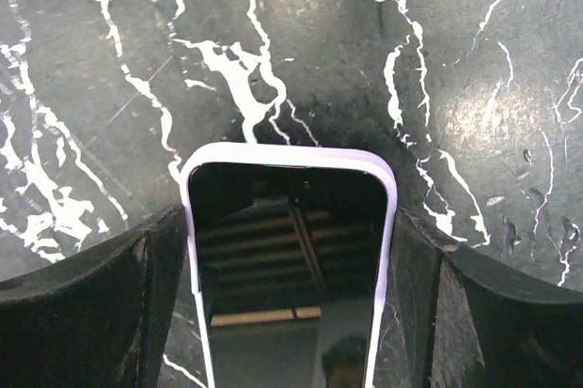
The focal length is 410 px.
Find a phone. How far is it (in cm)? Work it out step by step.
Location: (289, 207)
Opposite edges: (191, 265), (386, 265)
Size in the image = 386 - 191 = 195 px
Actual size ≈ 7.5 cm
Depth = focal length · actual size / size in the image = 410 · 7.5 / 195 = 15.8 cm
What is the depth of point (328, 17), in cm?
13.7
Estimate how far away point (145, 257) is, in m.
0.105
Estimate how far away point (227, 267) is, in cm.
15.7
